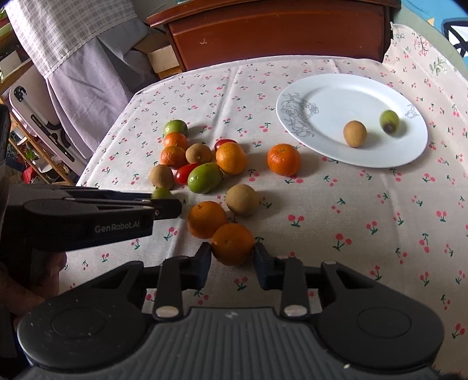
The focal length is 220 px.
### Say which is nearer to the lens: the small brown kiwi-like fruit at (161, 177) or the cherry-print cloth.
Of the small brown kiwi-like fruit at (161, 177) and the cherry-print cloth, nearest the camera position is the cherry-print cloth.

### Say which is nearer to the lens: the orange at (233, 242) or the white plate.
Of the orange at (233, 242) and the white plate, nearest the camera position is the orange.

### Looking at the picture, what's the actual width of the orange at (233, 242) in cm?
The orange at (233, 242) has a width of 2.8 cm.

